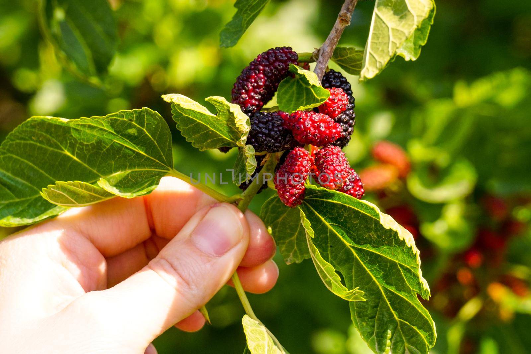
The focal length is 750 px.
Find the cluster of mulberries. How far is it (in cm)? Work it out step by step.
Location: (299, 128)
Opposite edges: (256, 59), (358, 198)
Size in the image = √((358 - 256)² + (198 - 59)²) = 172 px
True size ≈ 5.8 cm
Depth = focal length · true size / size in the image = 750 · 5.8 / 172 = 25.3 cm
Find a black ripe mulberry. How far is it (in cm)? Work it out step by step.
Location: (349, 111)
Opposite edges: (334, 70), (347, 144)
Size in the image = √((347 - 334)² + (144 - 70)²) = 75 px
True size ≈ 2.6 cm
Depth = focal length · true size / size in the image = 750 · 2.6 / 75 = 26.0 cm
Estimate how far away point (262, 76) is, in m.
0.258
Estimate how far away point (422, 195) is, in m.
0.379
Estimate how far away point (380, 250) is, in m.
0.248
